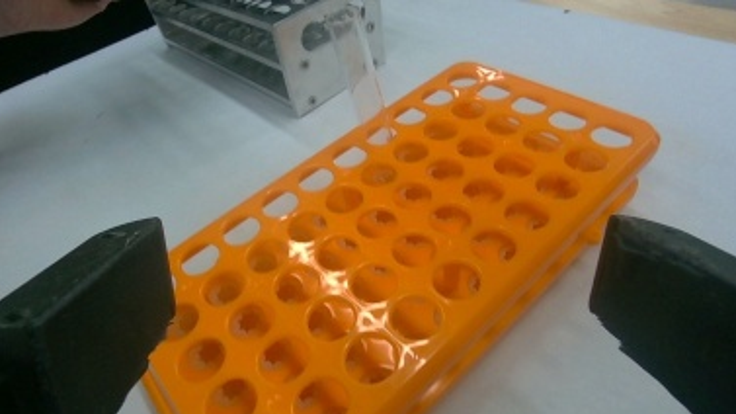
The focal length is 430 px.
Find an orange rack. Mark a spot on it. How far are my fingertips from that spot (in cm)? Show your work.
Where the fingertips would meet: at (384, 258), depth ≈ 11.2 cm
Orange rack: at (358, 280), depth ≈ 17.2 cm
Ahead = object depth - fingertip depth = 17.2 - 11.2 = 6.0 cm
Right of the fingertips ≈ -0.6 cm
Down from the fingertips ≈ 1.2 cm
Distance = √(ahead² + right² + down²) = √(6.0² + (-0.6)² + 1.2²) = 6.1 cm
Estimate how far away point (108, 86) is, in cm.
42.7
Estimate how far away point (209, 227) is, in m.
0.20
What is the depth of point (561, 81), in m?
0.32
